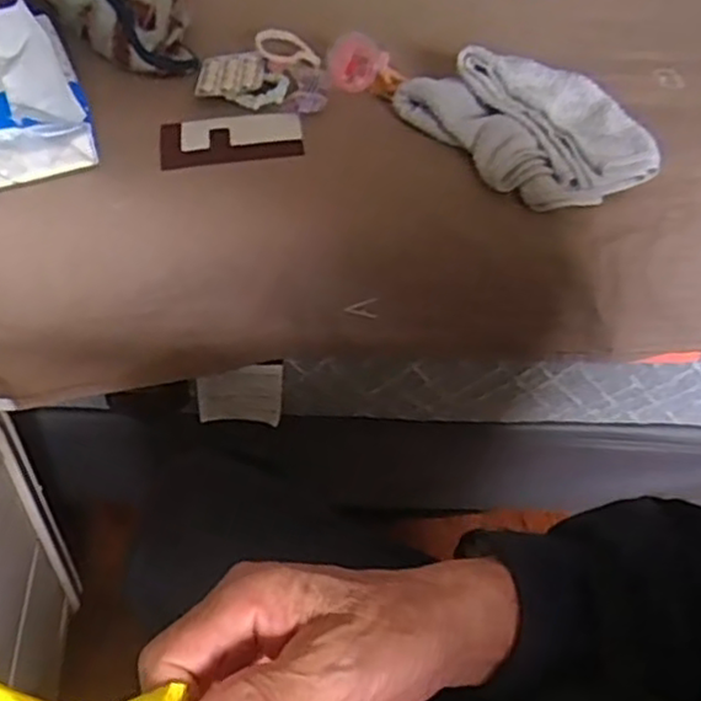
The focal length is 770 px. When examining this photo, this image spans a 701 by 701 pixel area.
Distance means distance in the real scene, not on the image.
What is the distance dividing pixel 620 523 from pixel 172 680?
238 mm

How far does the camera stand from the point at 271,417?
28.92 inches

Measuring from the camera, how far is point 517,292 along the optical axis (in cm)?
64.2

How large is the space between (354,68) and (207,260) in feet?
0.73

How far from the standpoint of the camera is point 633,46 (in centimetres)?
79.1

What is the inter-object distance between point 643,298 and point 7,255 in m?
0.50

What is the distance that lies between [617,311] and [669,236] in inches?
2.64

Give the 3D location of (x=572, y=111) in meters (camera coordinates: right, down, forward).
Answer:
(0.176, -0.191, 0.663)

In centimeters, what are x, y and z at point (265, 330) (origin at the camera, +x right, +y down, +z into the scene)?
(-7.2, -1.7, 64.7)

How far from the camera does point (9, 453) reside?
61.7 centimetres

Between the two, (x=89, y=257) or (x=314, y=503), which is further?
(x=314, y=503)

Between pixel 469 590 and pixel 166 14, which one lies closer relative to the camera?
pixel 469 590

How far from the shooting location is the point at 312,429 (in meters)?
0.77

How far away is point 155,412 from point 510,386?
0.33 m

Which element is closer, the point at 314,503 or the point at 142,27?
the point at 142,27

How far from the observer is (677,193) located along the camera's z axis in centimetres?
65.5

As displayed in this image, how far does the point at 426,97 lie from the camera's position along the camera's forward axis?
2.122 feet

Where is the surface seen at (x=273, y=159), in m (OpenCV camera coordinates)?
(-0.062, -0.150, 0.622)

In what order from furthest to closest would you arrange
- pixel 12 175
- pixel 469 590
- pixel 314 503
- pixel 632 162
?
pixel 314 503, pixel 632 162, pixel 12 175, pixel 469 590

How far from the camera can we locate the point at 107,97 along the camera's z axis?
0.65 m

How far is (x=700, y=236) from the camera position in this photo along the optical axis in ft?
2.10

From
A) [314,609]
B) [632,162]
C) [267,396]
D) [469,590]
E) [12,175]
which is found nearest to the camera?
[314,609]

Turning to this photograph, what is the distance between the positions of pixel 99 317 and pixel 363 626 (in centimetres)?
41.3
